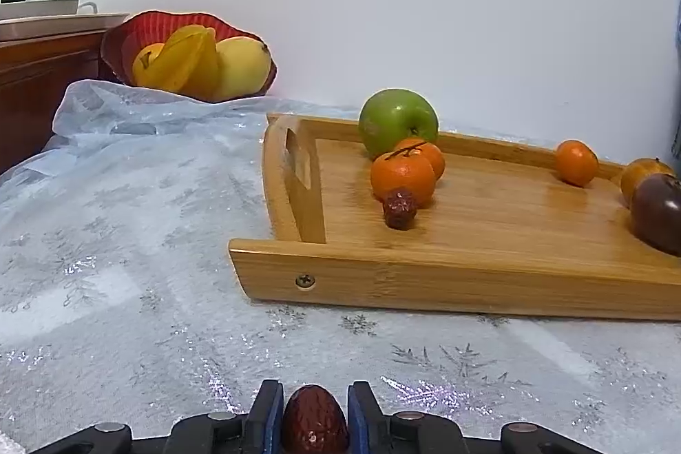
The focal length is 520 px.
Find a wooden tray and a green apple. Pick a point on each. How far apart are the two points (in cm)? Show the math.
Wooden tray: pixel (511, 240), depth ≈ 28.7 cm
Green apple: pixel (396, 115), depth ≈ 35.5 cm
Offset across the image ≈ 10.9 cm
Depth offset = 35.5 - 28.7 = 6.8 cm
Distance = √(offset across the image² + depth offset²) = √(10.9² + 6.8²) = 12.8 cm
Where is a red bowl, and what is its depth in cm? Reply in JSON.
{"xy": [147, 28], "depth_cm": 59.3}
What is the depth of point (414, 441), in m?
0.10
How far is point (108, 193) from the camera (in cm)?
32.0
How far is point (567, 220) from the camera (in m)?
0.33
